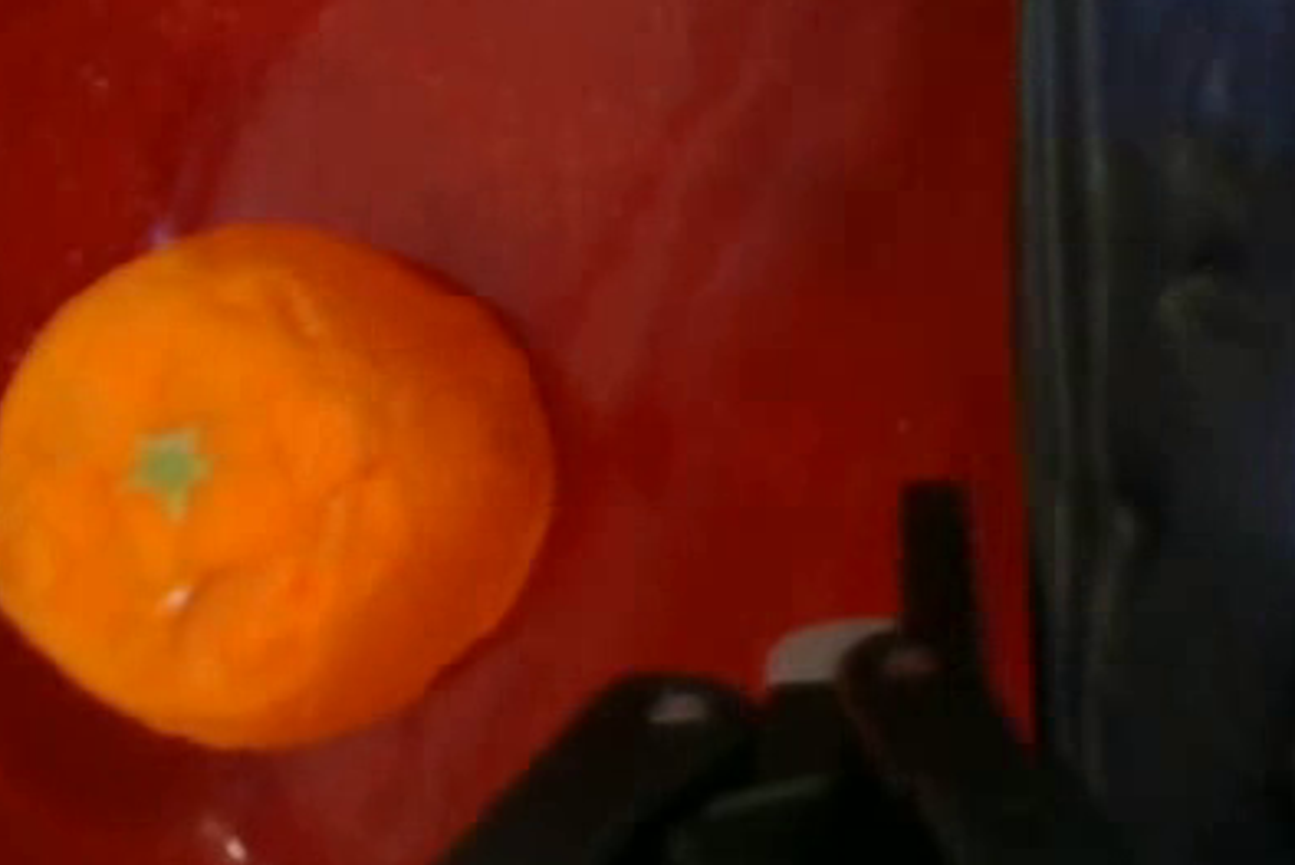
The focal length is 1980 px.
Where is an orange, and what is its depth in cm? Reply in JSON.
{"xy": [261, 478], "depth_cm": 21.6}
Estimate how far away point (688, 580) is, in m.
0.27
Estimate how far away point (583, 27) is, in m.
0.28
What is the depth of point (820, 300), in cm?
27.0
